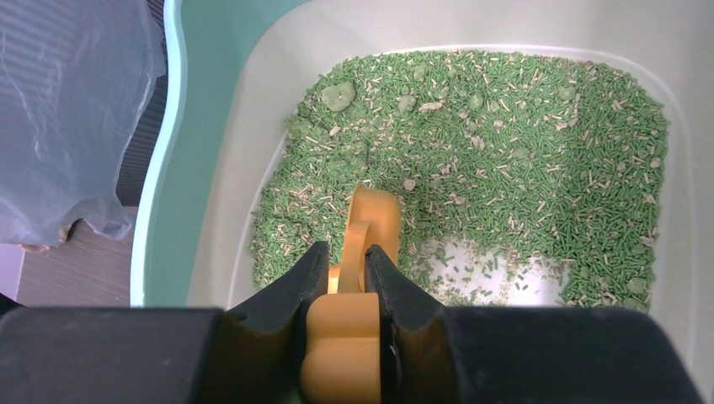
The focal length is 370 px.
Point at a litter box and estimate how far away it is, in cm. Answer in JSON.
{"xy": [253, 48], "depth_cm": 28.1}
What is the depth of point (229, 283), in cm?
31.7
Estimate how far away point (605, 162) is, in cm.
23.7
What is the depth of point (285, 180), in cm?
33.1
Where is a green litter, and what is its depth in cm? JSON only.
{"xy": [512, 140], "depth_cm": 26.7}
